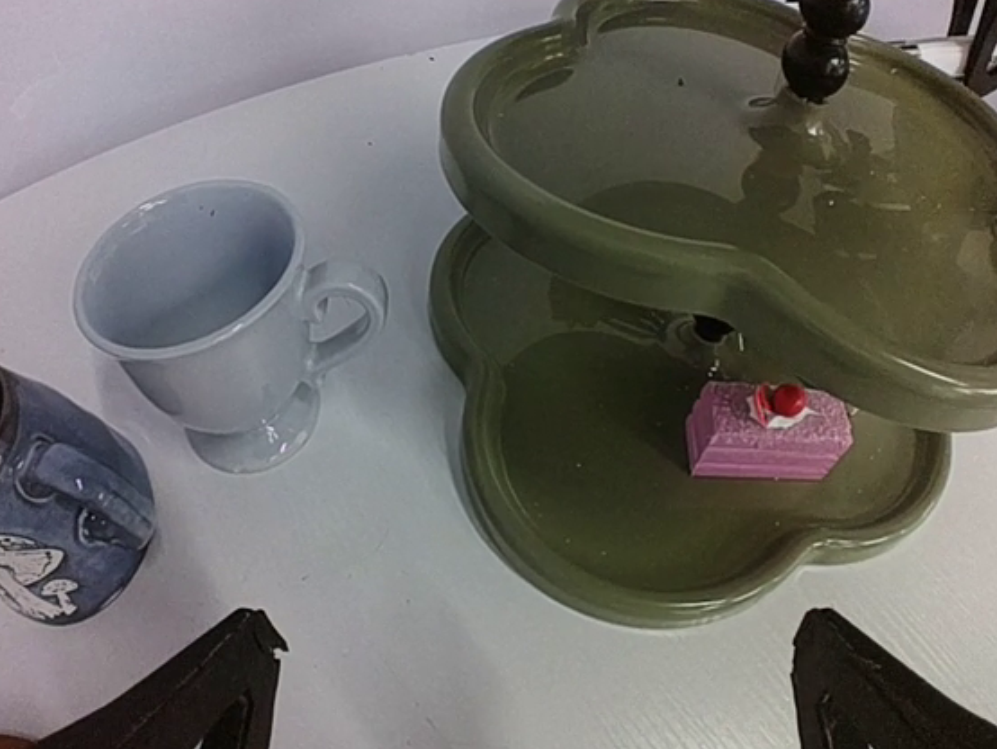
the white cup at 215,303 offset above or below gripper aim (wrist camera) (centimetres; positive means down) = -0.1
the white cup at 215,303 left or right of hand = left
